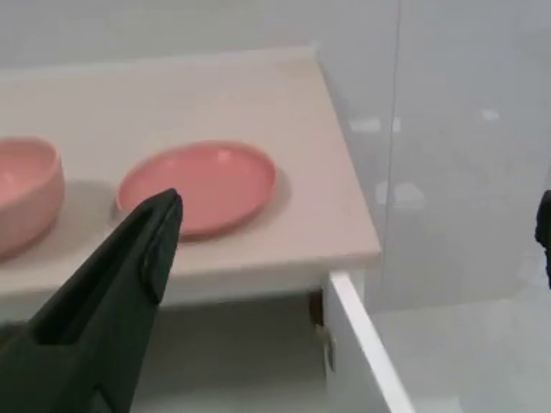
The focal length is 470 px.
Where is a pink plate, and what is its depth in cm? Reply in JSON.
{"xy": [220, 172], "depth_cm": 52.0}
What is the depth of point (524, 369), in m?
1.080
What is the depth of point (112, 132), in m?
0.580
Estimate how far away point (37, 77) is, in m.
0.714
